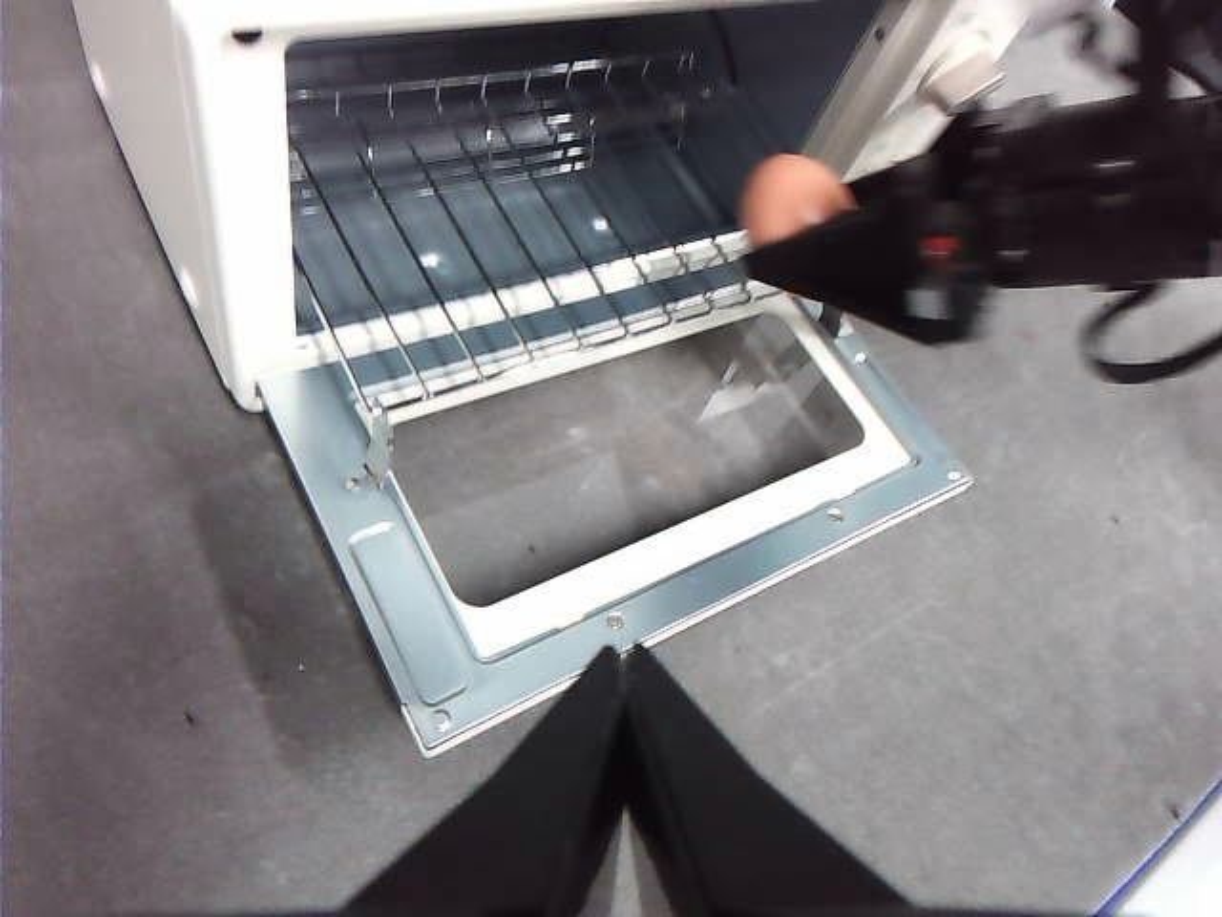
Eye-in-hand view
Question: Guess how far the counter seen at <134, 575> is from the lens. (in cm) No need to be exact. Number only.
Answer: 34

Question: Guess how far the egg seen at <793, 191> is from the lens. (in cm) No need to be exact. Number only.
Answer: 34

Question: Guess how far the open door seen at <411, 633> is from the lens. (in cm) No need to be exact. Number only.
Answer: 32

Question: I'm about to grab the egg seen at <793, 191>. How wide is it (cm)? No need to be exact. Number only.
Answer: 4

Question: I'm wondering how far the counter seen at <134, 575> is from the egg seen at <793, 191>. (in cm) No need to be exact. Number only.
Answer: 30

